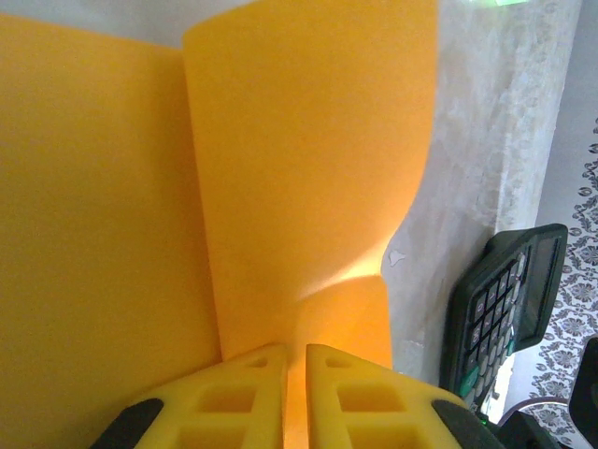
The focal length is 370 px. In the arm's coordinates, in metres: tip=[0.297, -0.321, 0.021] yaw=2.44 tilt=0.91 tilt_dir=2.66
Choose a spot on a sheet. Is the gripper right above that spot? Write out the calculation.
Sheet: pixel (308, 169)
Going straight down, the gripper lands at: (293, 360)
Error right in the image ≈ 0.002 m
Error up in the image ≈ 0.049 m
Image right, in the arm's axes = (cos(yaw), sin(yaw)) = (cos(2.44), sin(2.44)) = (-0.764, 0.645)
Image up, in the arm's axes = (-sin(yaw), cos(yaw)) = (-0.645, -0.764)
Move = error right × image right + error up × image up = 0.002 × (-0.764, 0.645) + 0.049 × (-0.645, -0.764) = (-0.033, -0.036) m
New position = tip + move = (0.297, -0.321) + (-0.033, -0.036) = (0.264, -0.357) m
Length of the move = √((-0.033)² + (-0.036)²) = 0.049 m
Lined up (within 0.02 m)? 0.049 ≥ 0.02, so no
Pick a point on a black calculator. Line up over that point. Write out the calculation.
Black calculator: pixel (505, 299)
Going straight down, the gripper lands at: (293, 360)
Error right in the image ≈ 0.213 m
Error up in the image ≈ -0.061 m (measured in the arm's xy plane; from this camera angle, the point appears above the landing spot)
Image right, in the arm's axes = (cos(yaw), sin(yaw)) = (cos(2.44), sin(2.44)) = (-0.764, 0.645)
Image up, in the arm's axes = (-sin(yaw), cos(yaw)) = (-0.645, -0.764)
Move = error right × image right + error up × image up = 0.213 × (-0.764, 0.645) + (-0.061) × (-0.645, -0.764) = (-0.123, 0.184) m
New position = tip + move = (0.297, -0.321) + (-0.123, 0.184) = (0.174, -0.137) m
Length of the move = √((-0.123)² + 0.184²) = 0.221 m
Already lined up (within 0.02 m)? 0.221 ≥ 0.02, so no
